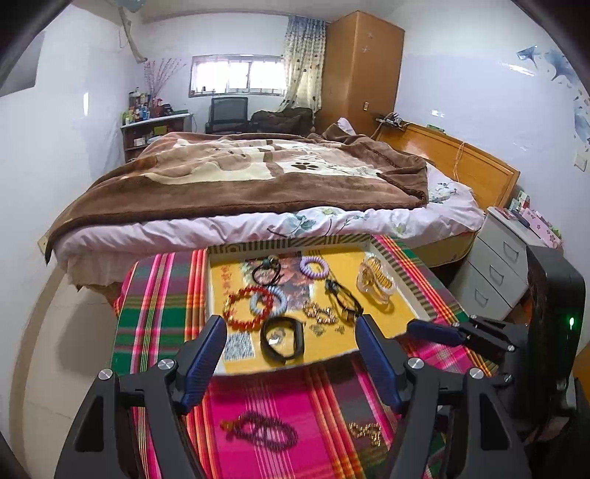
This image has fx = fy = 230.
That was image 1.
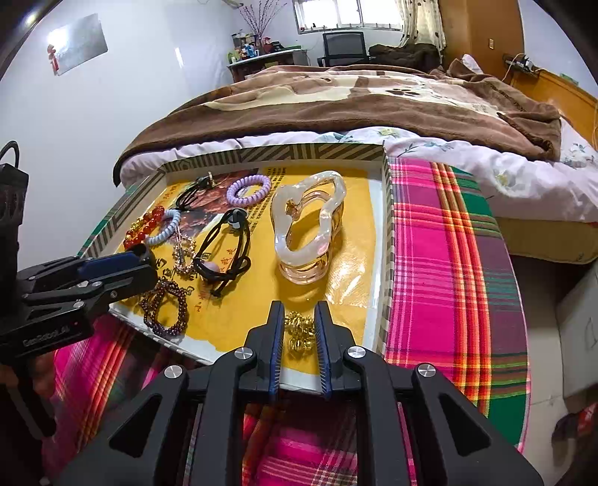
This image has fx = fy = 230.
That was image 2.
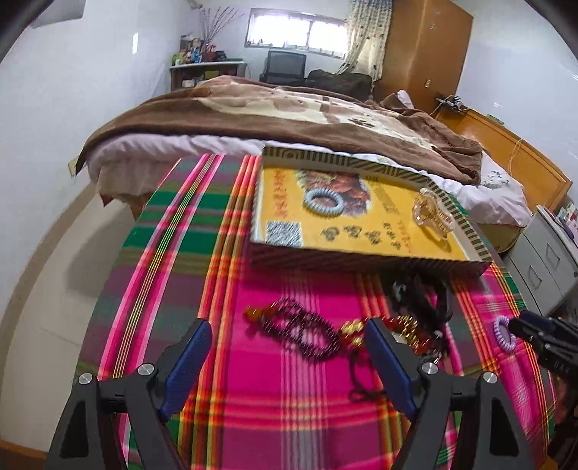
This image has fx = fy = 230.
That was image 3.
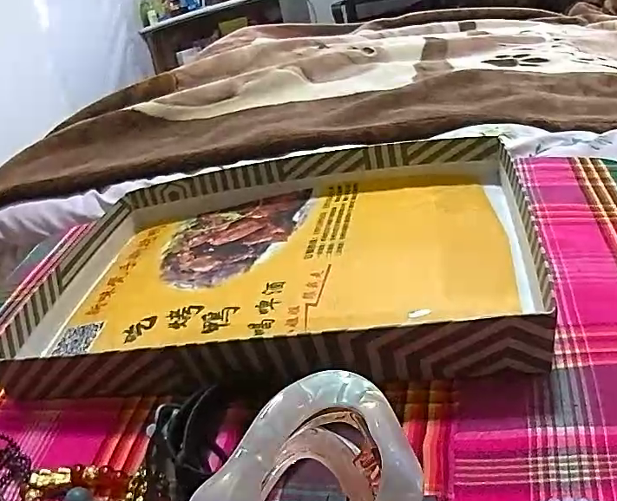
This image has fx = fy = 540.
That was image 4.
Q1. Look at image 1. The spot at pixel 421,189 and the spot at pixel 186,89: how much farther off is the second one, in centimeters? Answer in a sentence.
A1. Relative to the spot at pixel 421,189, the spot at pixel 186,89 is further back by 85.3 cm.

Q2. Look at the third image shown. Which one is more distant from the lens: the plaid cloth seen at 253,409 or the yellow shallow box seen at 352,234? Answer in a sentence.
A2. Comparing the plaid cloth seen at 253,409 with the yellow shallow box seen at 352,234, the object at greater depth is the yellow shallow box.

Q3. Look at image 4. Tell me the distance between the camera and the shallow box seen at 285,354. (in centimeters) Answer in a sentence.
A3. The distance between the lens and the shallow box seen at 285,354 is 23.4 cm.

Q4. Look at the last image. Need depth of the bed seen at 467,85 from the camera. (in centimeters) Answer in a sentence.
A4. Measured from the camera, the bed seen at 467,85 is 85.1 cm away.

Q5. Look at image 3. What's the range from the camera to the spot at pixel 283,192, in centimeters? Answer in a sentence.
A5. The range from the camera to the spot at pixel 283,192 is 31.6 cm.

